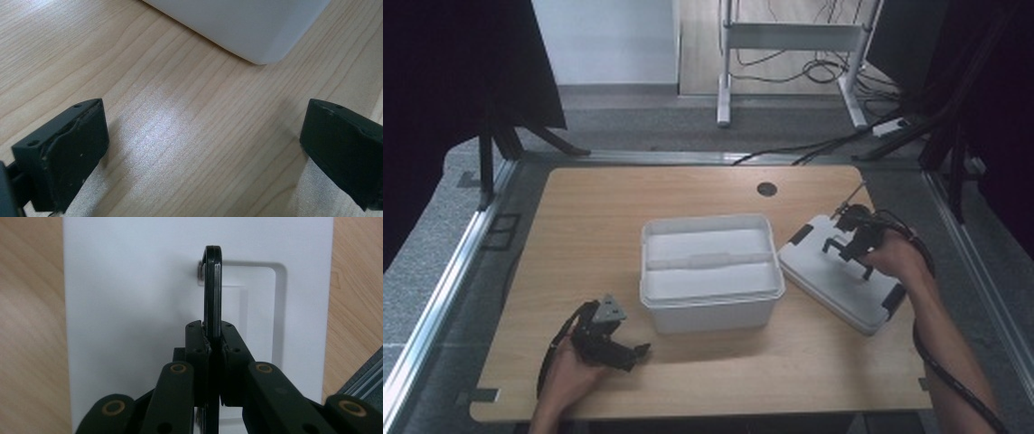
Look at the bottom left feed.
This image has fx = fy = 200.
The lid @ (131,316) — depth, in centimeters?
The depth is 15.3 centimeters.
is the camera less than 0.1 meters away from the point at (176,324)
No
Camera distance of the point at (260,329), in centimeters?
It's about 16.3 centimeters away.
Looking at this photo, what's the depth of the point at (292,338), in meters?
It's 0.164 meters away.
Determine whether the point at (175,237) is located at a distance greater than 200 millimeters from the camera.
No
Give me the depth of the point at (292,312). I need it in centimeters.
I'd estimate 16.2 centimeters.
